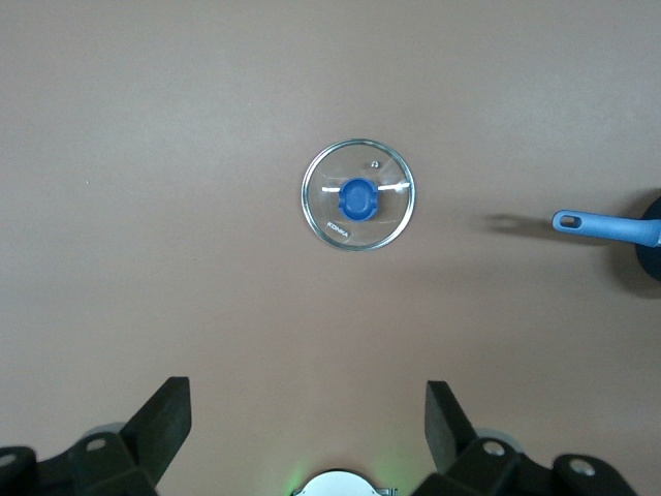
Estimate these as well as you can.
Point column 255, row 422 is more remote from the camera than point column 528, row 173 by 4.2 inches.
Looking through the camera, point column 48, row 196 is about 24.9 inches away.
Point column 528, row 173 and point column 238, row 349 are 21.4 inches apart.
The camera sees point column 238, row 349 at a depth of 26.7 inches.
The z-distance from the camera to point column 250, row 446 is 28.3 inches.
